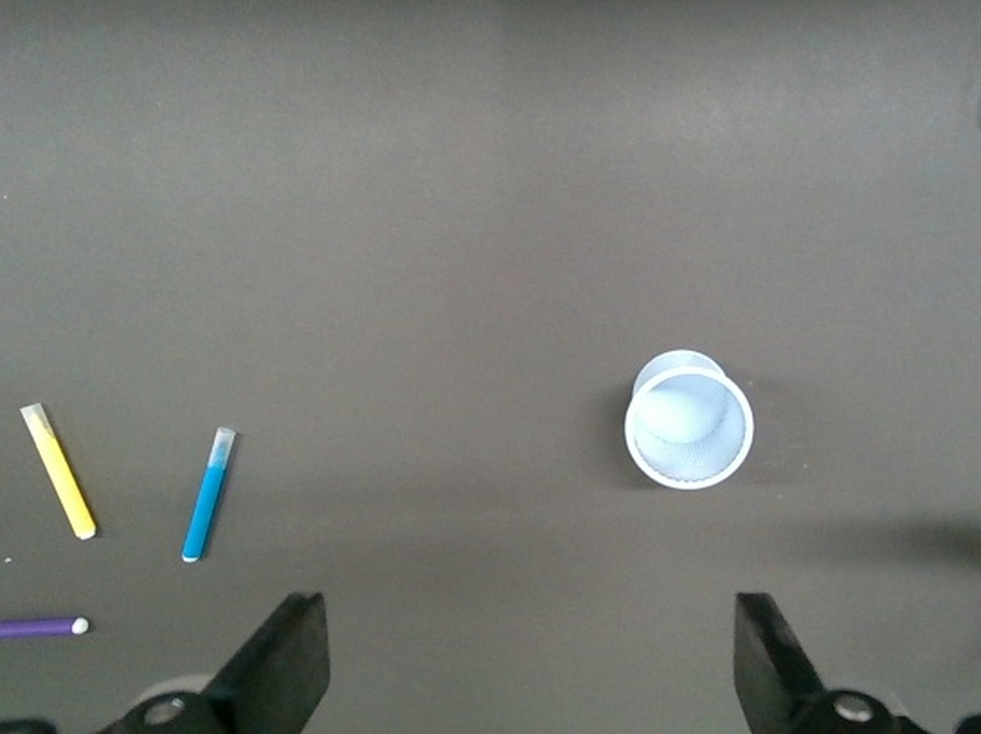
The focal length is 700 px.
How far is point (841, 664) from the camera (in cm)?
61.3
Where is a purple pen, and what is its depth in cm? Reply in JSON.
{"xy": [35, 628], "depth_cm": 66.4}
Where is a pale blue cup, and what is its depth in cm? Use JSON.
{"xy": [690, 423], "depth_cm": 55.7}
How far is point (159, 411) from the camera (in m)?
0.625
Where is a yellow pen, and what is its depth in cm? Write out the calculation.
Position in the image: (56, 470)
Endpoints: (28, 405), (88, 536)
Size in the image = √((88 − 28)² + (536 − 405)²) = 144 px
True size ≈ 13.2 cm
Depth = focal length × true size ÷ size in the image = 700 × 13.2 ÷ 144 = 64.2 cm
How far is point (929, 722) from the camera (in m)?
0.615
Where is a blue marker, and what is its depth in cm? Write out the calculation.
Position in the image: (206, 493)
Endpoints: (189, 562), (227, 429)
Size in the image = √((227 − 189)² + (562 − 429)²) = 138 px
True size ≈ 13.1 cm
Depth = focal length × true size ÷ size in the image = 700 × 13.1 ÷ 138 = 66.4 cm
